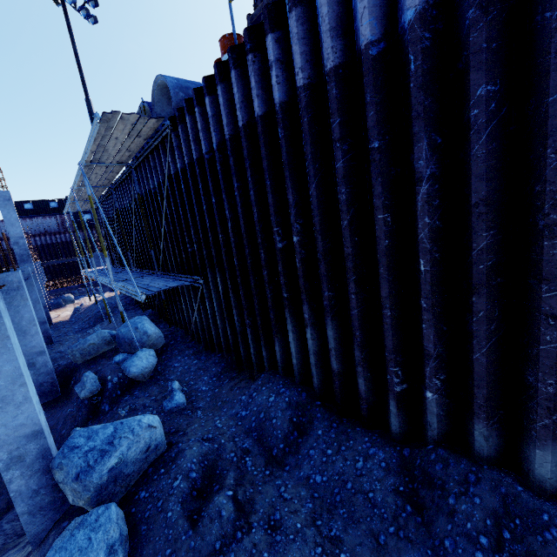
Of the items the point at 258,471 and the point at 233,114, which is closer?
the point at 258,471

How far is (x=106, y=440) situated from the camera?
177 inches

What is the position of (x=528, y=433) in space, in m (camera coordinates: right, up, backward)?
(2.46, -1.53, -2.74)

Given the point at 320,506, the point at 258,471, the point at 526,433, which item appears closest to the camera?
the point at 526,433

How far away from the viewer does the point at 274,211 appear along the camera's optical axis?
4766mm

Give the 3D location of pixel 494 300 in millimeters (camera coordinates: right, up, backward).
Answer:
(2085, -214, -2686)

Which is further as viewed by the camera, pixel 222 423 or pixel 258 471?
pixel 222 423

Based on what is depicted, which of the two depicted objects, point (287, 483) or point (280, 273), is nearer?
point (287, 483)

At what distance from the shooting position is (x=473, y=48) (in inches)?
91.7

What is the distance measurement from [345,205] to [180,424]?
17.6 feet

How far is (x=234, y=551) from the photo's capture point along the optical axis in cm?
332

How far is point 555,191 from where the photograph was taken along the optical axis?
7.09 ft

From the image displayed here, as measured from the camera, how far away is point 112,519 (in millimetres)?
3699

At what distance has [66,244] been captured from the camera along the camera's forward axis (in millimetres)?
36125

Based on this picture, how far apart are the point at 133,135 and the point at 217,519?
8402mm

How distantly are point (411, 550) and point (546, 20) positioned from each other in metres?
4.84

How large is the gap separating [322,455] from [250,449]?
1.28 m

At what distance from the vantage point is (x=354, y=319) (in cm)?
398

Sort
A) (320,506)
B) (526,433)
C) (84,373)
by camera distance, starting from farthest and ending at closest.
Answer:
(84,373)
(320,506)
(526,433)

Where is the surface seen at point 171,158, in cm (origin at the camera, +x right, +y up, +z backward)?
(-286, 321, -747)

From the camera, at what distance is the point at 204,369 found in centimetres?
776

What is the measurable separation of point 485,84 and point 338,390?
4.21 metres

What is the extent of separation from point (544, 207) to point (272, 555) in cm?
449
